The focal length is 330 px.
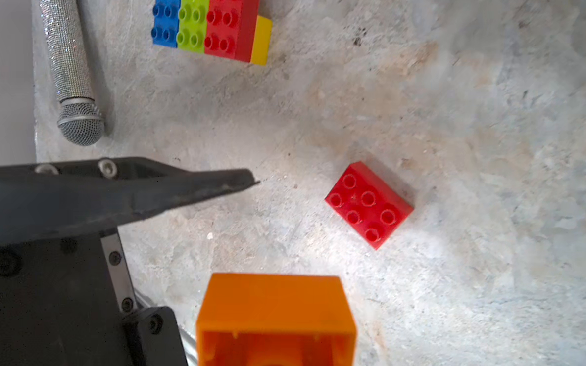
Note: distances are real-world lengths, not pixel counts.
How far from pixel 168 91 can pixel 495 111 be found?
0.295m

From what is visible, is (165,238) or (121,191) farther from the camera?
(165,238)

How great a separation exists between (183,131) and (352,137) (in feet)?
0.612

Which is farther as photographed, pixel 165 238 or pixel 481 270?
pixel 165 238

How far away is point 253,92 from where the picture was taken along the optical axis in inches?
11.46

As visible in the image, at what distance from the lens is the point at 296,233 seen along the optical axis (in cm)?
28.3

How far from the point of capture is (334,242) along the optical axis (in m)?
0.266

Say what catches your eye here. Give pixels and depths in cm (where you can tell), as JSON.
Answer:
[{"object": "orange lego brick", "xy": [273, 329]}, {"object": "loose red brick", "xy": [368, 204], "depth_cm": 22.3}]

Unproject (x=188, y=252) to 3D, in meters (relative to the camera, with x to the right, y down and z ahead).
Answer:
(-0.119, 0.073, 0.362)

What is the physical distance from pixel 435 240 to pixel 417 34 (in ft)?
0.405

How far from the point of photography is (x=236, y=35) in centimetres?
24.2

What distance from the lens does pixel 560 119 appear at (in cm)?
18.7

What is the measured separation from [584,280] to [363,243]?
0.121 m

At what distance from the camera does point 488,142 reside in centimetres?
20.5

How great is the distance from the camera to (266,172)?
0.294 metres

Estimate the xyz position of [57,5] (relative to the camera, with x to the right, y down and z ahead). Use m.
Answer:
(-0.285, -0.199, 0.382)

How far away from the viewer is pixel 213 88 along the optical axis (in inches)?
12.34

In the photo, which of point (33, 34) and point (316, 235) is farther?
point (33, 34)
